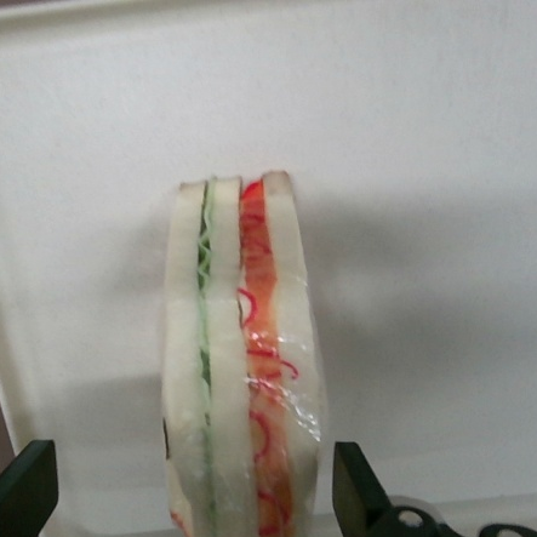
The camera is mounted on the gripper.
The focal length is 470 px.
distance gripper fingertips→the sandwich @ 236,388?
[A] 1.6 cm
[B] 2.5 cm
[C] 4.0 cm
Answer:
[C]
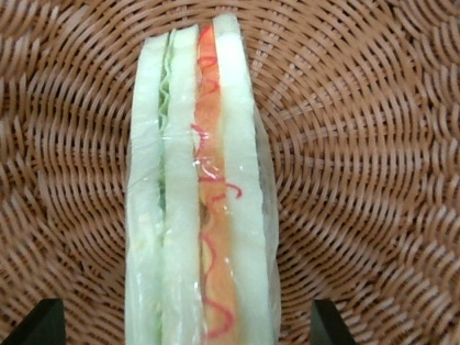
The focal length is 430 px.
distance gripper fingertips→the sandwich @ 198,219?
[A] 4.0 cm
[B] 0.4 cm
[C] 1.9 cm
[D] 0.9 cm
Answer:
[A]
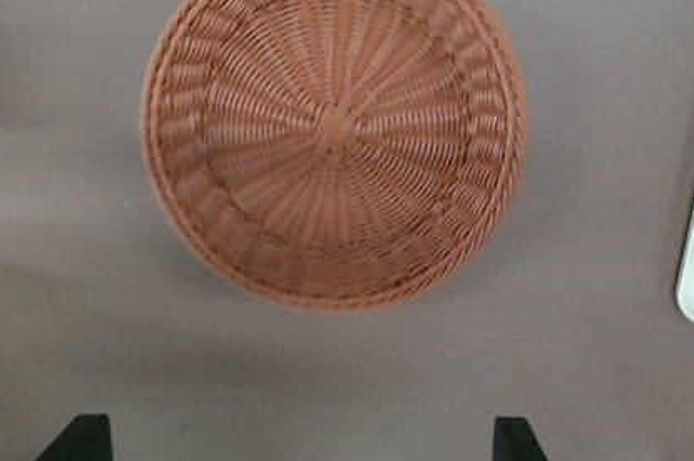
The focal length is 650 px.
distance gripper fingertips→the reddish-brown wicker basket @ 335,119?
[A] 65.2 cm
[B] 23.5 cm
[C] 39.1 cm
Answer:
[C]
